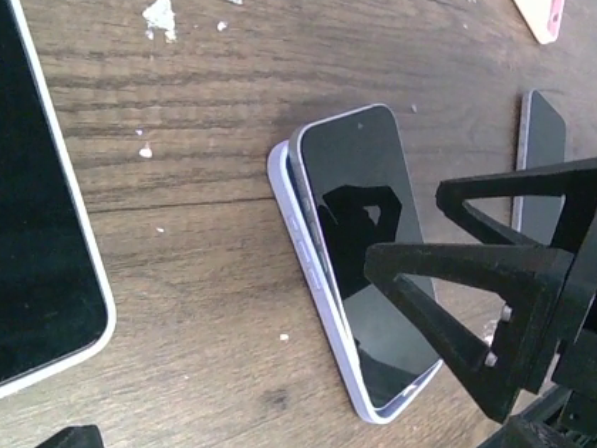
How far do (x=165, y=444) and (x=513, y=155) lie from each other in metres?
0.353

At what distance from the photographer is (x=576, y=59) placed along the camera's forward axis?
0.568 metres

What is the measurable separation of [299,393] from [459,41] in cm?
27.8

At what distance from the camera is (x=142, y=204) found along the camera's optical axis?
0.699ft

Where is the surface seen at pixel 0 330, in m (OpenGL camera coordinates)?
(-0.088, -0.032, -0.163)

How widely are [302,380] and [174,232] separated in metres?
0.095

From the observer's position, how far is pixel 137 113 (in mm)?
216

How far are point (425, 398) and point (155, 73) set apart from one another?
234mm

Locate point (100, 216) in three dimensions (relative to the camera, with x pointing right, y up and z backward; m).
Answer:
(-0.071, 0.002, -0.201)

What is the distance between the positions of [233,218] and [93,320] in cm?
8.0

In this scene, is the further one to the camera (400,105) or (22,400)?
(400,105)

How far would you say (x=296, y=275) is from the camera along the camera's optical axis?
0.264m

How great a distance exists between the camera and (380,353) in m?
0.280

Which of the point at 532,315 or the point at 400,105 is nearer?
the point at 532,315

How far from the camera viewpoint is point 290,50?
0.918 ft

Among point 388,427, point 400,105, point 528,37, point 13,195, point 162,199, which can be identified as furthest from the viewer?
point 528,37

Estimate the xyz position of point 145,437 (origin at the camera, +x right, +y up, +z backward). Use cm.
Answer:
(-5.7, -7.9, -20.1)

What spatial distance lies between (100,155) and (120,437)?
102mm

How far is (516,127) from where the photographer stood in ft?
1.482

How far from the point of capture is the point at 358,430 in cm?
28.2

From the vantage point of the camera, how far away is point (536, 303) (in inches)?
6.81

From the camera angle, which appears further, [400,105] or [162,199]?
[400,105]

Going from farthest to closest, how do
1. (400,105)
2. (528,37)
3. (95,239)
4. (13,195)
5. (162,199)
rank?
(528,37) > (400,105) > (162,199) > (95,239) > (13,195)
